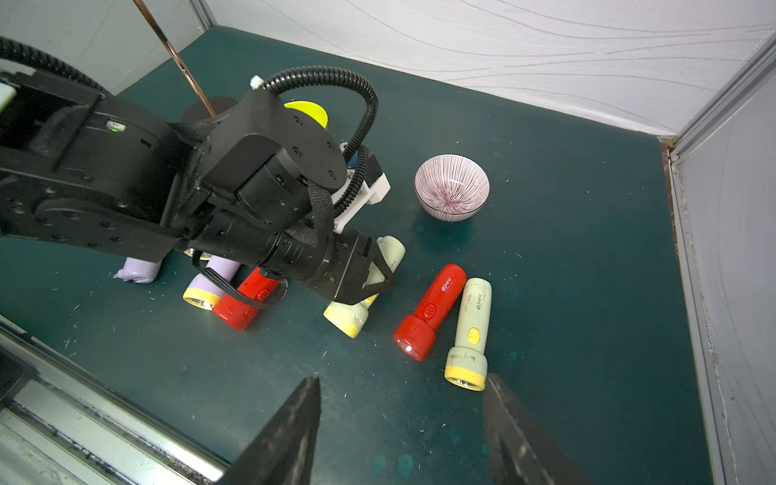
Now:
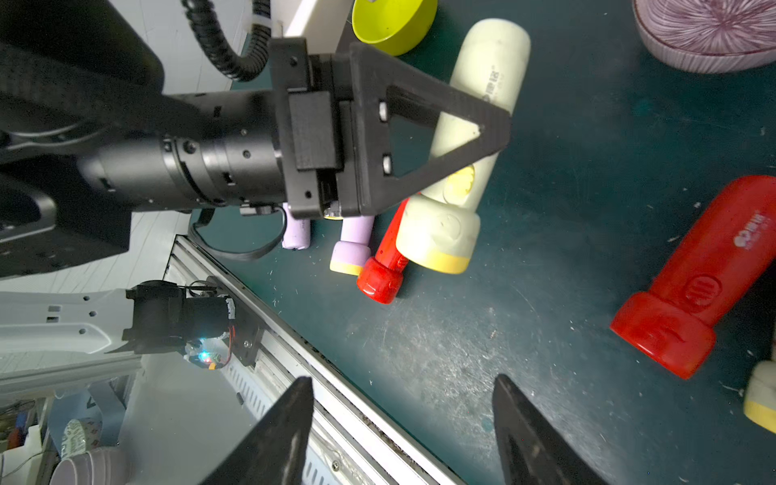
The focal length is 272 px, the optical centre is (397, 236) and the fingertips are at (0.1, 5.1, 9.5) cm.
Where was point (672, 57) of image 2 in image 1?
[429, 210]
